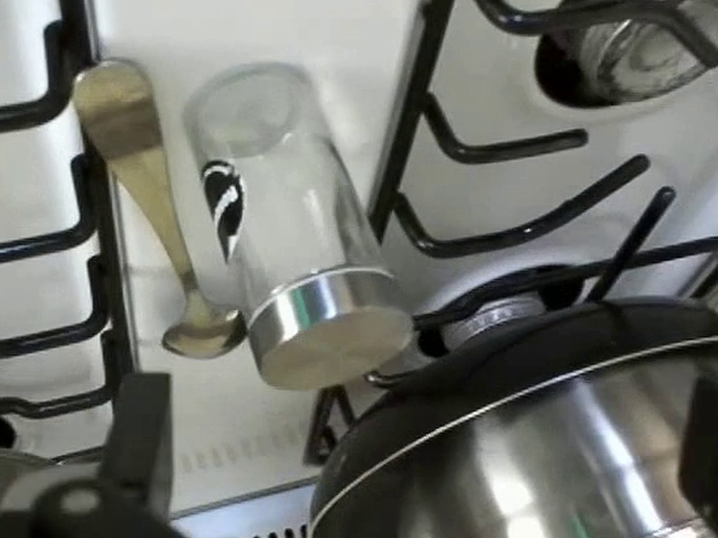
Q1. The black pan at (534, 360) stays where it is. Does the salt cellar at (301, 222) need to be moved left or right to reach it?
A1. Right.

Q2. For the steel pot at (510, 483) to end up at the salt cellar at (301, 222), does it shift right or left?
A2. Left.

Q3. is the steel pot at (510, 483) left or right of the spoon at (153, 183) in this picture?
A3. Right.

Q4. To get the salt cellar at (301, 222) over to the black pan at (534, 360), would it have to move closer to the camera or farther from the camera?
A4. Farther.

